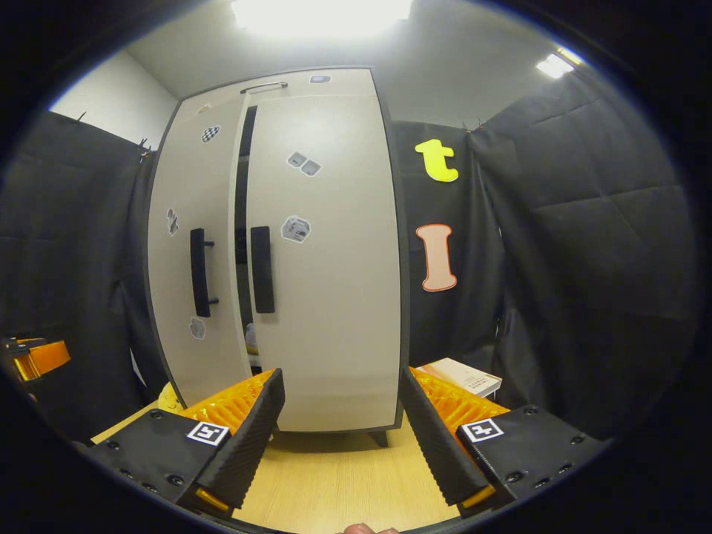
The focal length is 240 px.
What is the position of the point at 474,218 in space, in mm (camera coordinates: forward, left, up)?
(969, -543, 252)

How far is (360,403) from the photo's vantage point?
0.364 metres

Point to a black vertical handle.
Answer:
[201,271]

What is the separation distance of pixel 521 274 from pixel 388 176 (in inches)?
30.60

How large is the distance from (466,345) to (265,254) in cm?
93.3

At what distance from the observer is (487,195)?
3.125ft

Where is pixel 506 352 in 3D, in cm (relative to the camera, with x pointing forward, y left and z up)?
(79.2, -64.1, -39.9)

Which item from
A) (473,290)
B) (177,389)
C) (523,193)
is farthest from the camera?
(473,290)

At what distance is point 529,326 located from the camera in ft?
2.406

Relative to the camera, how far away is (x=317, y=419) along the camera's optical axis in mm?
355

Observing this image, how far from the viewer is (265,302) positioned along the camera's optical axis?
327 mm

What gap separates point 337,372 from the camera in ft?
1.167

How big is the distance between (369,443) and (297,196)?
0.627m

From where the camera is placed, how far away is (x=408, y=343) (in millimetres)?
374

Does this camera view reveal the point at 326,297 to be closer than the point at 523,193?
Yes

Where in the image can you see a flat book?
[464,377]

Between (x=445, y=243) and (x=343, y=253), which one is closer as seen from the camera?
(x=343, y=253)

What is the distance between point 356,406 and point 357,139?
538mm

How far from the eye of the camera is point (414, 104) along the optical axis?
106.4cm
